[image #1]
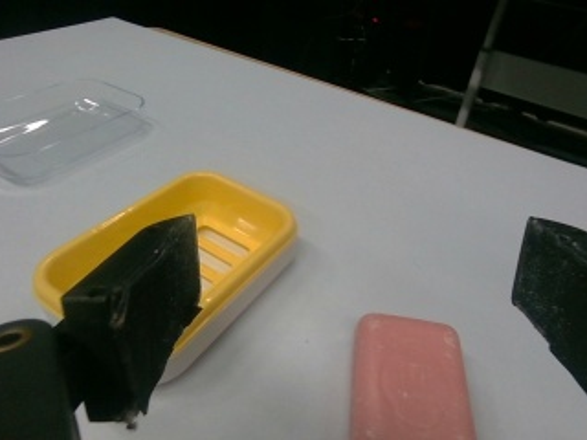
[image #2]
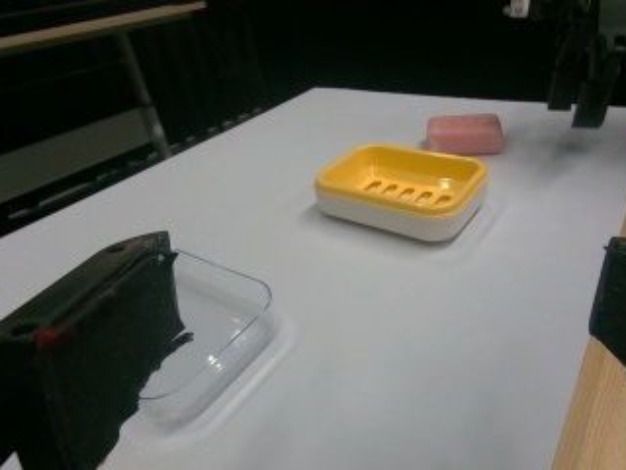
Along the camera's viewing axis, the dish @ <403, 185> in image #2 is 385 millimetres out.
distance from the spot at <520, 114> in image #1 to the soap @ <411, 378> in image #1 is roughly 2165 millimetres
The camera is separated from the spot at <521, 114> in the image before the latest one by 1937 millimetres.
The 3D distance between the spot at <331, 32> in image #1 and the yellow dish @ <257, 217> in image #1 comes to 1703 millimetres.
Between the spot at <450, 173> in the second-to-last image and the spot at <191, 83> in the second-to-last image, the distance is 317 millimetres.
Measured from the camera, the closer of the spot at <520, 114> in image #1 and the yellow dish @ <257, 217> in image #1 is the yellow dish @ <257, 217> in image #1.
